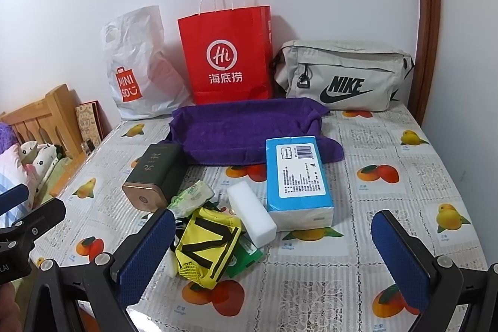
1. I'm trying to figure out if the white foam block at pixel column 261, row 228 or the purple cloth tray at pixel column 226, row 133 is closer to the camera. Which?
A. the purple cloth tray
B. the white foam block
B. the white foam block
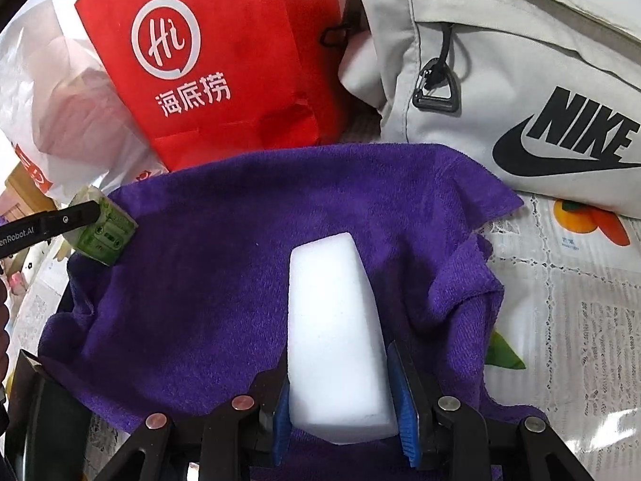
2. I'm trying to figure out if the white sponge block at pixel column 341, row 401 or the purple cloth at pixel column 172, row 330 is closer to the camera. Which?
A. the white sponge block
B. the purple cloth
A. the white sponge block
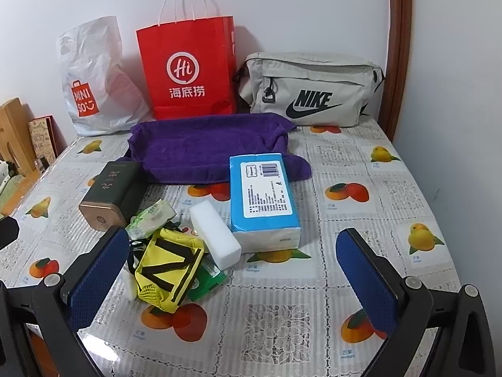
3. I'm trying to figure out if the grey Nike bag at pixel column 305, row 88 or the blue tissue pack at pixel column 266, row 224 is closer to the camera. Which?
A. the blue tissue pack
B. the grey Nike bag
A. the blue tissue pack
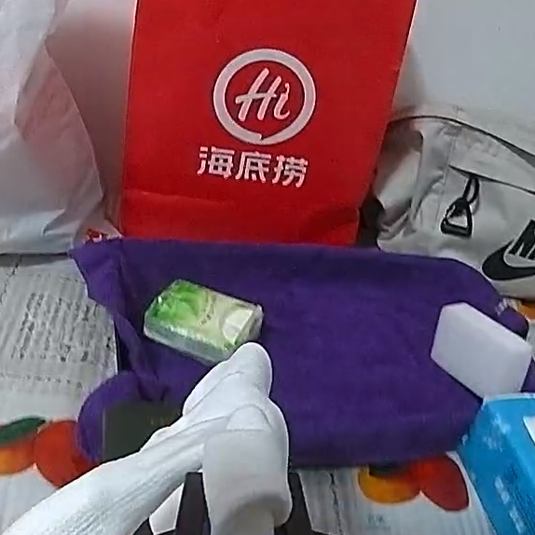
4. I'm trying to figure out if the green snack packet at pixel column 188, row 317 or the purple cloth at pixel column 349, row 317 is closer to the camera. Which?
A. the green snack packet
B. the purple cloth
A. the green snack packet
